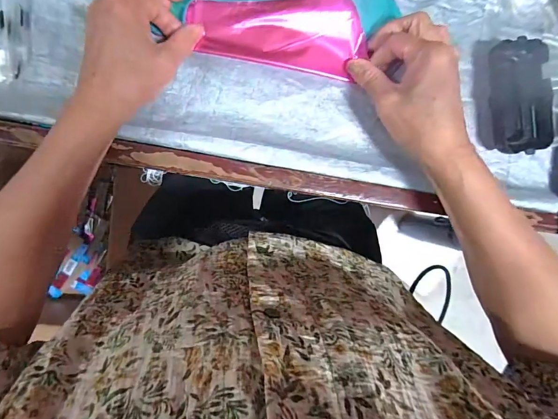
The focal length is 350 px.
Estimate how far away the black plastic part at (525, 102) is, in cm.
35.0
